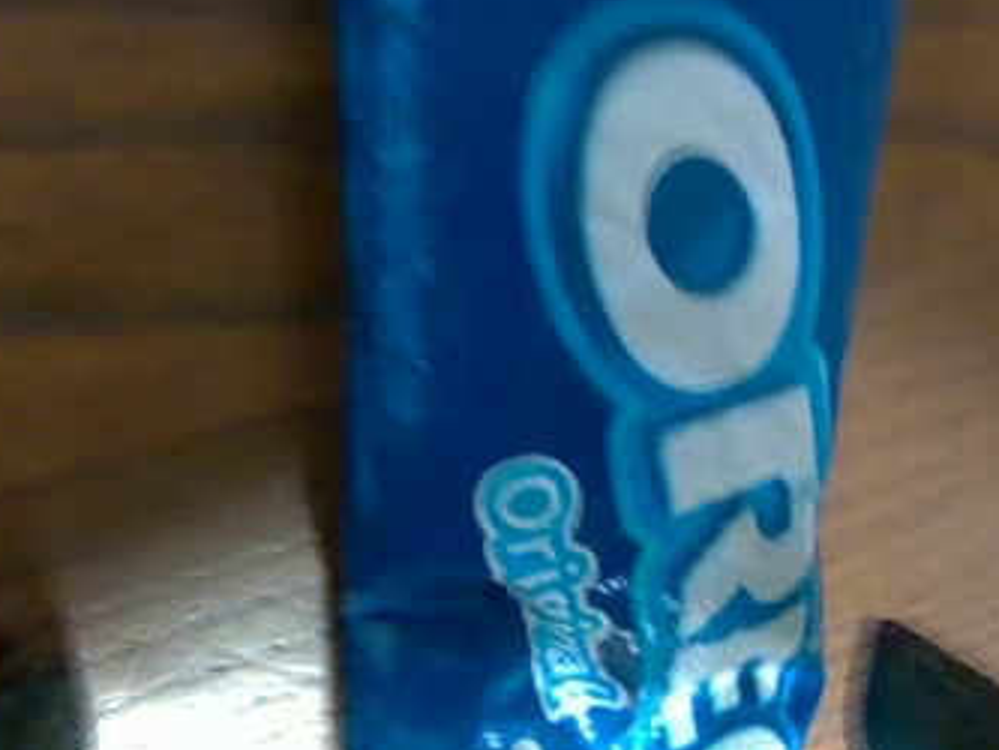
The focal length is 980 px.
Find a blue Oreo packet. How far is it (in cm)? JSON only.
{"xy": [625, 373], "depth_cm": 8.7}
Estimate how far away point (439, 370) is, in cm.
8.8
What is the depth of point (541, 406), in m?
0.087
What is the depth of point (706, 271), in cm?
8.7
